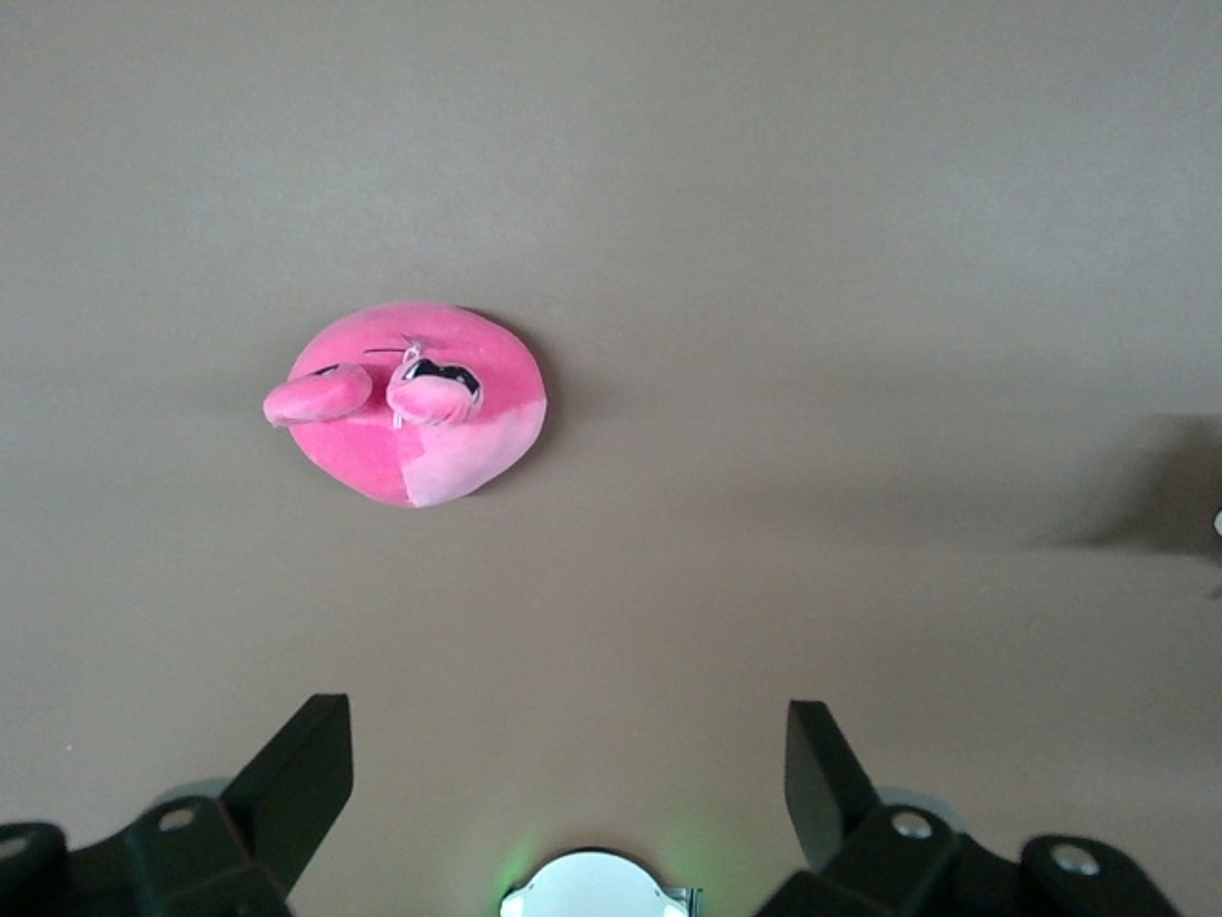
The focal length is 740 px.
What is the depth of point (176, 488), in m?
0.647
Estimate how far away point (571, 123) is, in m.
0.552
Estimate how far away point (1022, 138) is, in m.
0.534
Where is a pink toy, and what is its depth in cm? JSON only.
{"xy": [413, 402], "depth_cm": 42.9}
